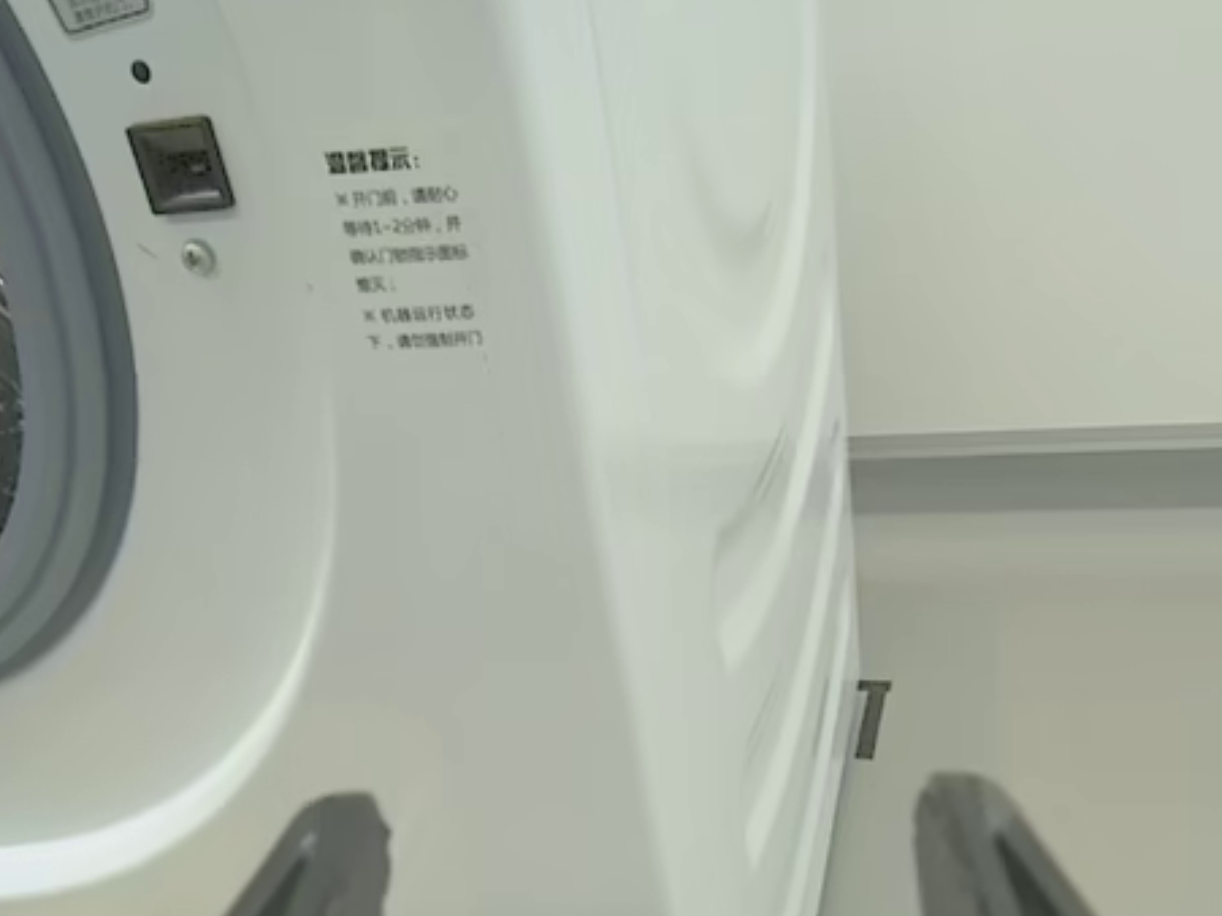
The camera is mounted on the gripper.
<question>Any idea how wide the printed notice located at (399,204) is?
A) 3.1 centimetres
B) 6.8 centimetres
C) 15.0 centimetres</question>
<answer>A</answer>
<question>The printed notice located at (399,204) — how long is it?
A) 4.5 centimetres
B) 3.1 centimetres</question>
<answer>A</answer>
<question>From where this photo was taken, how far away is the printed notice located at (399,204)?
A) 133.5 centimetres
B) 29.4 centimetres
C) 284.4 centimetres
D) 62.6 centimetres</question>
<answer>B</answer>
